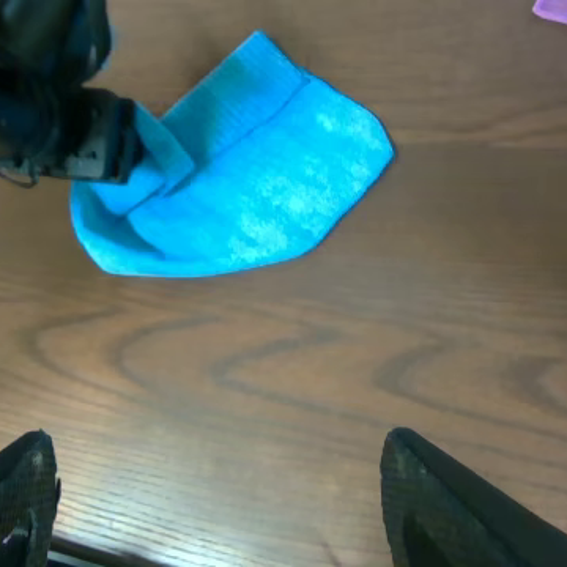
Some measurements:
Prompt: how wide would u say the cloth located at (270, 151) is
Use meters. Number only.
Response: 0.256

